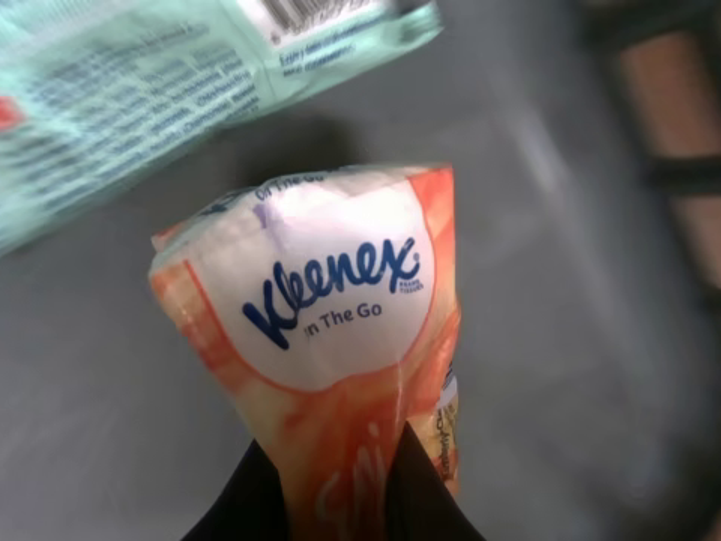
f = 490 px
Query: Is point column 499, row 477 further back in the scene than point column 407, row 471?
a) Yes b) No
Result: a)
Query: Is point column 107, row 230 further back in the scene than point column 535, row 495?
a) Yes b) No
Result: b)
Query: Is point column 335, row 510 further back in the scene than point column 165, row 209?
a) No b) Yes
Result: a)
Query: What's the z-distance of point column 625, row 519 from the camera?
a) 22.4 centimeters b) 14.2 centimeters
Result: b)
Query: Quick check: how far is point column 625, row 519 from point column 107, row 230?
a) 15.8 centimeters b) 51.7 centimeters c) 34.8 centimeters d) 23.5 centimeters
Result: a)
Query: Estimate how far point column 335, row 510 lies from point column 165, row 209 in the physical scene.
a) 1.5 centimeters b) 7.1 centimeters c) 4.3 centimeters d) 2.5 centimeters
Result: b)
